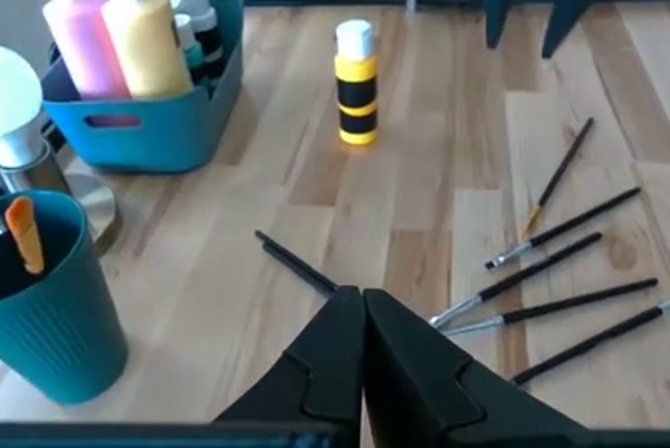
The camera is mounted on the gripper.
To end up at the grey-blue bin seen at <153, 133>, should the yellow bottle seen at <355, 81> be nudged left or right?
Left.
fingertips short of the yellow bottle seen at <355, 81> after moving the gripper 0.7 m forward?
No.
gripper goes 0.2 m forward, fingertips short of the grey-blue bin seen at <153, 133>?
Yes.
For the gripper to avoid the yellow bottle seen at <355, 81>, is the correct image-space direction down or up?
Down.
